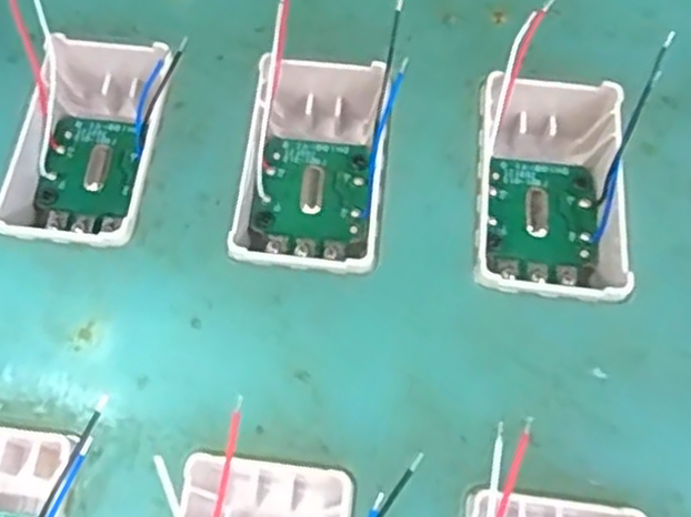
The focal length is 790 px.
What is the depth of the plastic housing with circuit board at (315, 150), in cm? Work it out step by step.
Opposite edges: (305, 60), (305, 268)
True size: about 3.0 cm
Size in the image = 268 - 60 = 208 px
Depth = focal length * true size / size in the image = 790 * 3.0 / 208 = 11.4 cm
